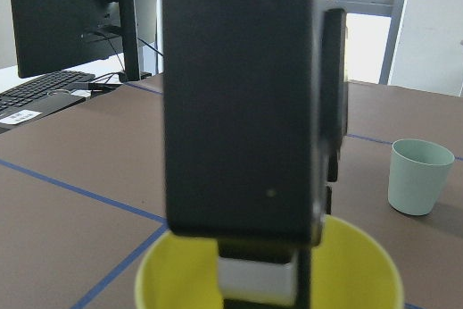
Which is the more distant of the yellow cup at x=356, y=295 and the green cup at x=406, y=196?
the green cup

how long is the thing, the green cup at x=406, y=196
10 cm

